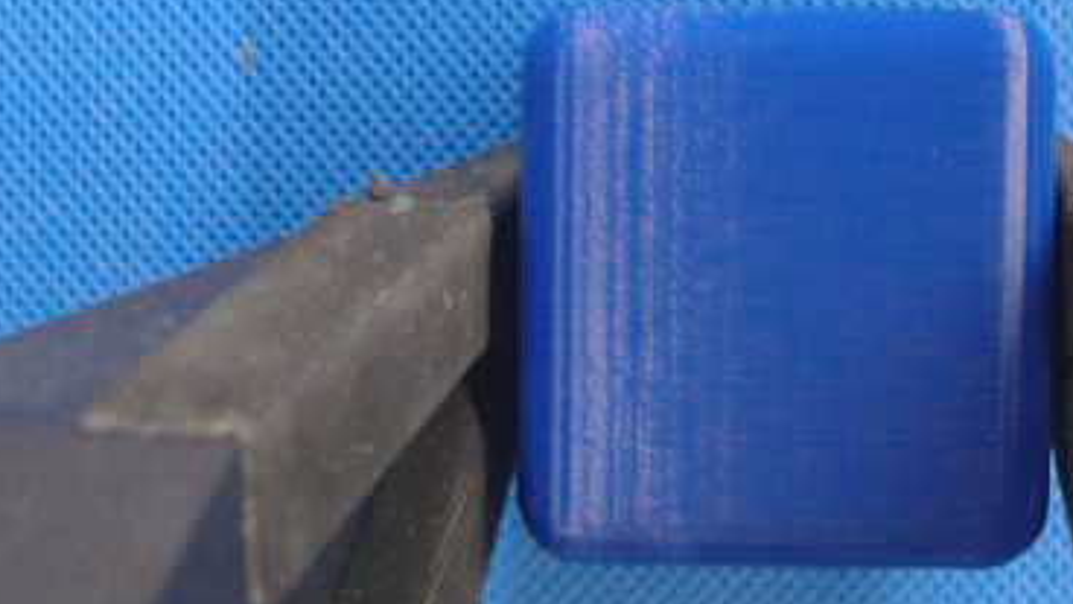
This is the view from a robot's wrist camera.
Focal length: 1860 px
Operator: Does the width of the small dark-blue rounded cube exceed 2 inches? (yes/no)
Robot: no
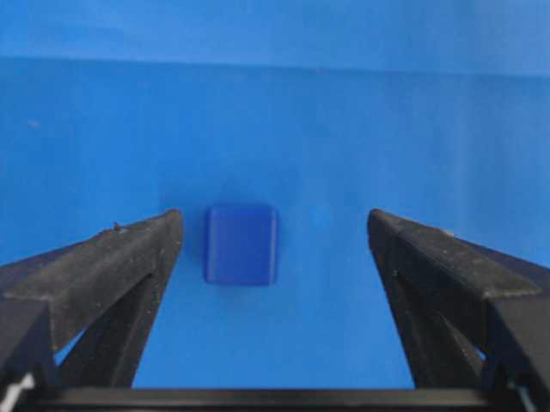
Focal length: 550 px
Operator: Does the width of the blue block exceed 1 inch? (yes/no)
Robot: yes
